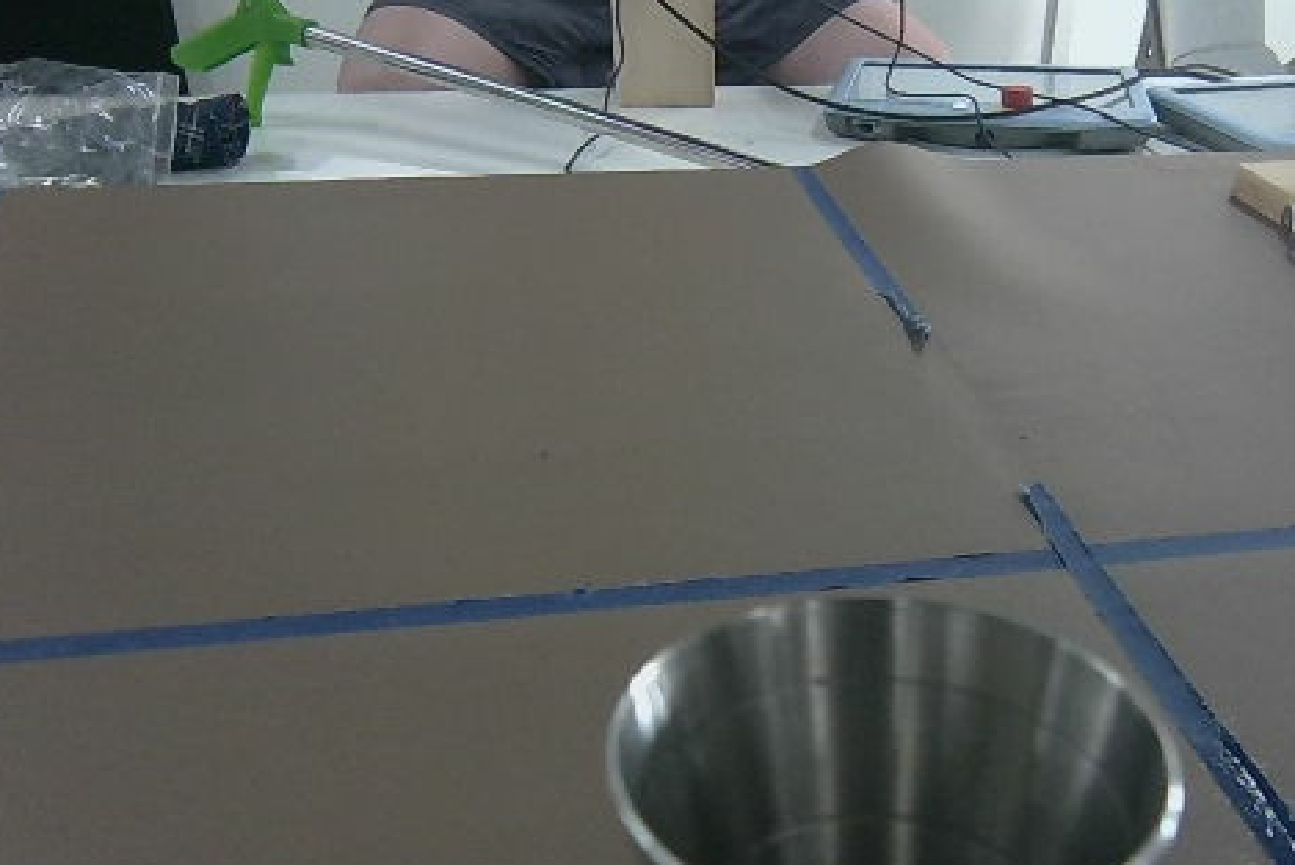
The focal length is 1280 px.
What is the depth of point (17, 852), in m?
0.253
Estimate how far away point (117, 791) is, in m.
0.268
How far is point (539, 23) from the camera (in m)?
1.408
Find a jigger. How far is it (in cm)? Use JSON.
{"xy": [893, 805], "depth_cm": 18.8}
